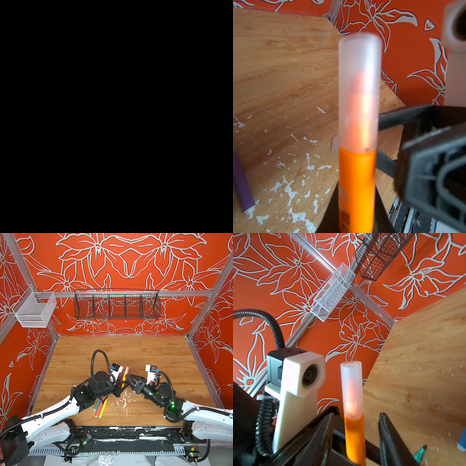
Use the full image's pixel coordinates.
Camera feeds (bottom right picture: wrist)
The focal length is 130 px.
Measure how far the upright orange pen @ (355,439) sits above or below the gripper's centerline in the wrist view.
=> 0.6 inches down
